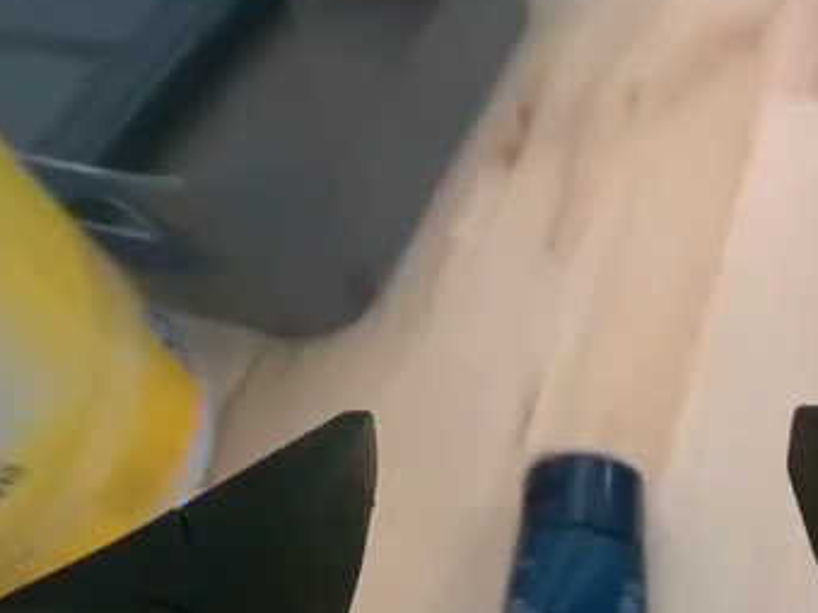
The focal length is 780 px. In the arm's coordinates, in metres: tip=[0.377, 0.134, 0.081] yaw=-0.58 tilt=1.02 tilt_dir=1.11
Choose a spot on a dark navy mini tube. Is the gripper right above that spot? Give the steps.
Dark navy mini tube: pixel (565, 573)
Spot straight below the gripper: (635, 584)
Offset right in the picture ≈ -0.014 m
Offset up in the picture ≈ 0.001 m
Picture right, in the arm's axes = (cos(yaw), sin(yaw)) = (cos(-0.58), sin(-0.58)) = (0.836, -0.548)
Picture up, in the arm's axes = (-sin(yaw), cos(yaw)) = (0.548, 0.836)
Move = offset right × picture right + offset up × picture up = -0.014 × (0.836, -0.548) + 0.001 × (0.548, 0.836) = (-0.011, 0.009) m
Goal = tip + move = (0.377, 0.134) + (-0.011, 0.009) = (0.366, 0.143) m
Distance to move = √((-0.011)² + 0.009²) = 0.014 m
Lined up (within 0.02 m)? 0.014 < 0.02, so yes
